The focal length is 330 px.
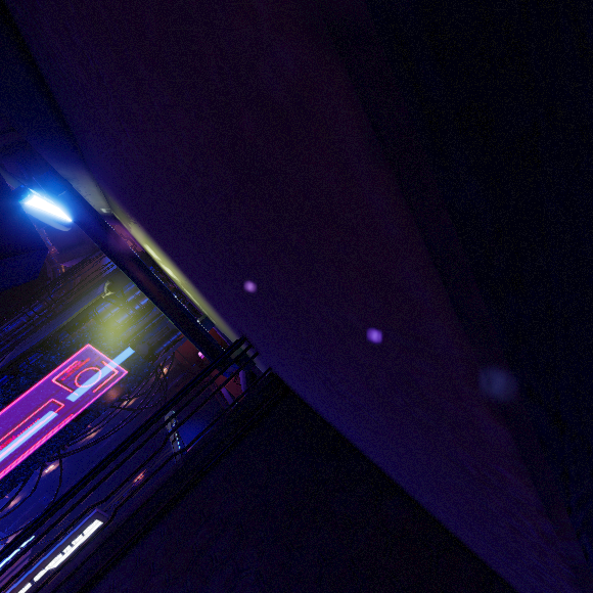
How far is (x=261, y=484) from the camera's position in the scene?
13.7 ft

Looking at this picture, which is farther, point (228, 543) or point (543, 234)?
point (228, 543)

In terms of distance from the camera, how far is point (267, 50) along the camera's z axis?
1.60 ft

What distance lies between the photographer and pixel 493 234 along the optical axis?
526 millimetres

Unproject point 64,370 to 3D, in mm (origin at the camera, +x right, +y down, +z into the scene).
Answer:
(-10676, 3452, 15232)

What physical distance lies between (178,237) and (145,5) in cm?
221

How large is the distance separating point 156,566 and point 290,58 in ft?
18.0

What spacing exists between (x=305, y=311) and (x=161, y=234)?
2993 mm

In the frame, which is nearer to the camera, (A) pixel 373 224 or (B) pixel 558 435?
(A) pixel 373 224

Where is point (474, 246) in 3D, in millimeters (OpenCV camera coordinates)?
(280, -77, 510)

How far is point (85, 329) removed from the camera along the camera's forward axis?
15129mm

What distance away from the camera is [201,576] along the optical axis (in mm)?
3612

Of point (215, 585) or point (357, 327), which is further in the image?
point (215, 585)

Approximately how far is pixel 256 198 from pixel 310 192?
281mm

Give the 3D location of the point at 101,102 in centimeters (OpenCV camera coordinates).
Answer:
(-87, -86, 151)

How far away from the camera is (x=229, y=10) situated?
49 cm

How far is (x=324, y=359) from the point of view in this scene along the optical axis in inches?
65.5

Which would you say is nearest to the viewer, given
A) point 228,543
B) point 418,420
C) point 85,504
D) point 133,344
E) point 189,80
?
point 189,80

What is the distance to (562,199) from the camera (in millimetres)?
601

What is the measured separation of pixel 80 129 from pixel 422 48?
317 cm

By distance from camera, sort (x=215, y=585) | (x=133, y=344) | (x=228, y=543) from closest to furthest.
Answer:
1. (x=215, y=585)
2. (x=228, y=543)
3. (x=133, y=344)

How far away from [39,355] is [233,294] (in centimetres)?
1751

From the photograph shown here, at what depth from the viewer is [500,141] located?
501 mm
